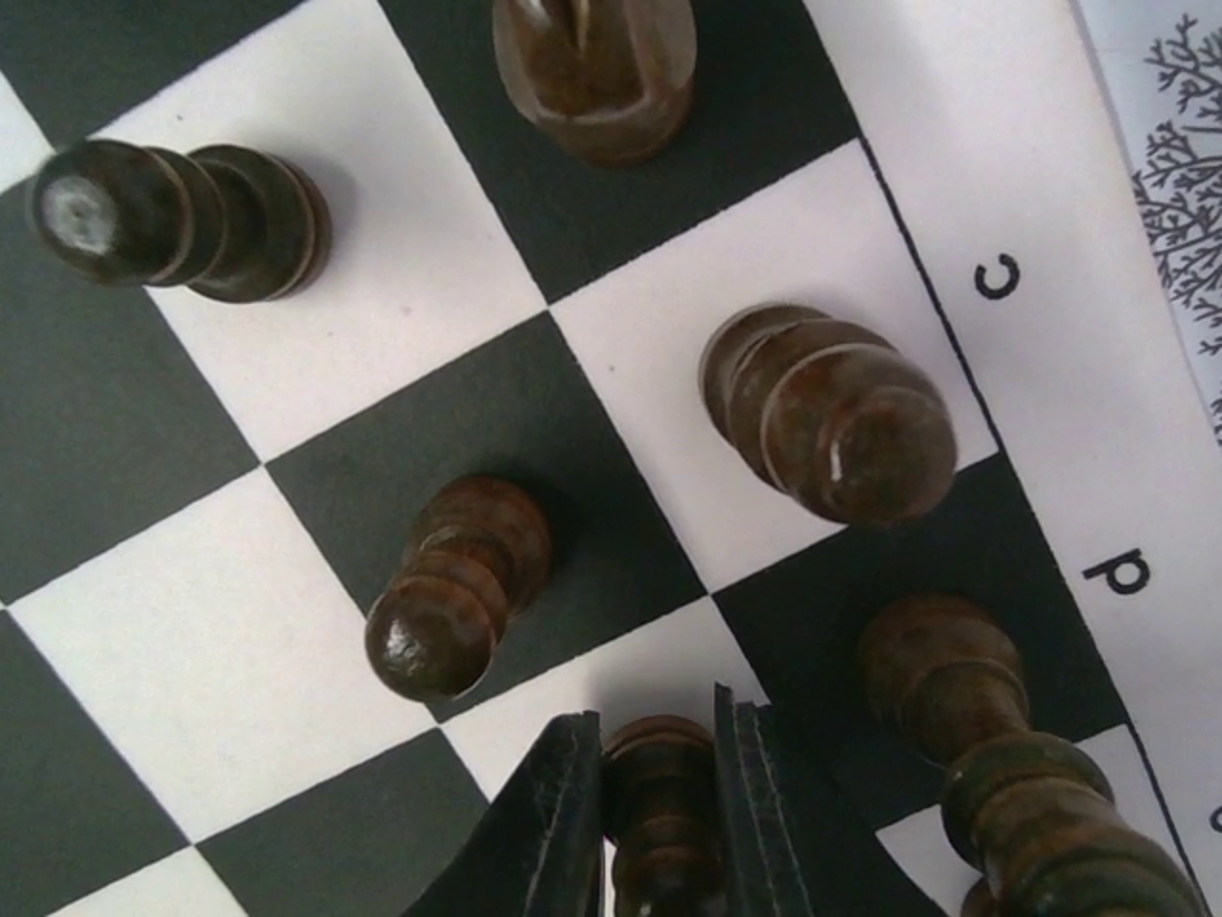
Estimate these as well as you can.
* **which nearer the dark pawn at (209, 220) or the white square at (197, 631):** the dark pawn
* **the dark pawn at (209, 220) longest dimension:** 1 in
